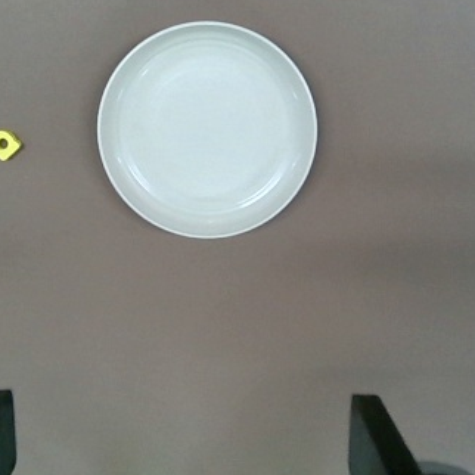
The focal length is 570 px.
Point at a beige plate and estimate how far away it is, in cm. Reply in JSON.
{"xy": [207, 129], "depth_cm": 53.6}
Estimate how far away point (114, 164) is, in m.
0.531
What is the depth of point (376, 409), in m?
0.136
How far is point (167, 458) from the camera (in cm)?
64.8
